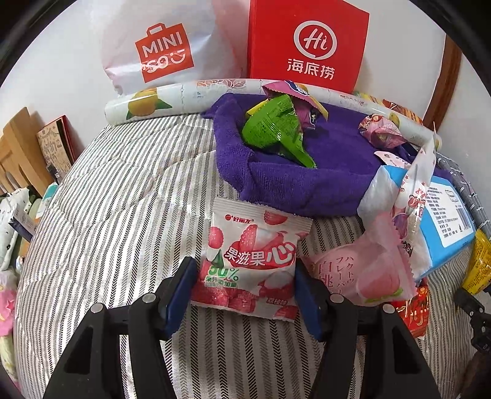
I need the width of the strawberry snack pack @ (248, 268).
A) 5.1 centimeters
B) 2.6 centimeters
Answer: A
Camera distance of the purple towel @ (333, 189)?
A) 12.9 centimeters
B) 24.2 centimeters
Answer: A
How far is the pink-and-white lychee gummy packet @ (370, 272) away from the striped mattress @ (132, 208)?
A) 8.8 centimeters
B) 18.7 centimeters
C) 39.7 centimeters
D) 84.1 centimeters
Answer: B
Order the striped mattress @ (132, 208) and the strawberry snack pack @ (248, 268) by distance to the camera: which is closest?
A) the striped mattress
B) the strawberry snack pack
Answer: B
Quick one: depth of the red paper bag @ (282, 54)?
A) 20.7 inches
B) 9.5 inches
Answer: B
